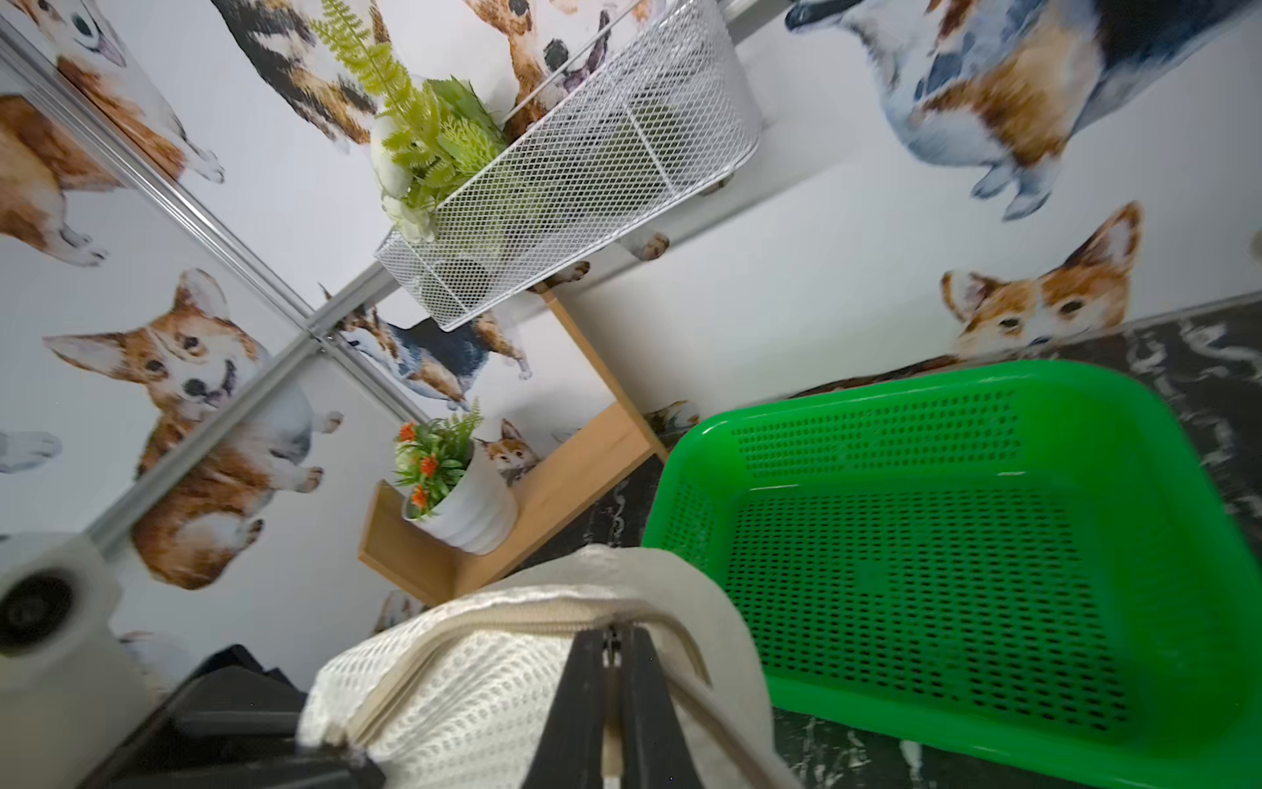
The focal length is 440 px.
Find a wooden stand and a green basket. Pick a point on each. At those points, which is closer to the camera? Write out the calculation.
Wooden stand: pixel (607, 450), depth ≈ 64.1 cm
Green basket: pixel (975, 551), depth ≈ 37.0 cm
Comparison: 37.0 < 64.1
Closer to the camera: green basket
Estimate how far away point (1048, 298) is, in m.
0.457
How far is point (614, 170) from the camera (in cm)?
37.2
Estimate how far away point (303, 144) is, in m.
0.571
